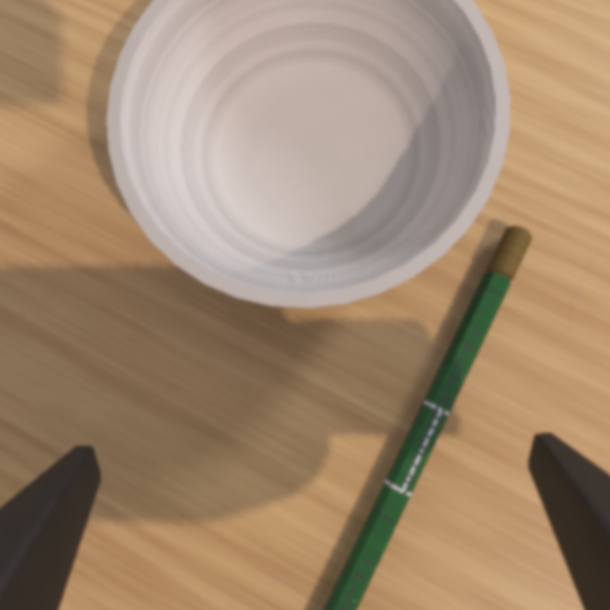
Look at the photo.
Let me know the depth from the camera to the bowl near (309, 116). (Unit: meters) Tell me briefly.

Roughly 0.148 metres from the viewpoint.

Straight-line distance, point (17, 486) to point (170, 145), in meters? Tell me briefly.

About 0.095 metres apart.

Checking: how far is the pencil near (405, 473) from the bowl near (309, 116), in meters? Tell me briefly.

About 0.094 metres, straight-line.

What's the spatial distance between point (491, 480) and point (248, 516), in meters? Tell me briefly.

Just about 0.060 metres.

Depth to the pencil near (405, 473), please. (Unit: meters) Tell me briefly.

Somewhere near 0.129 metres.

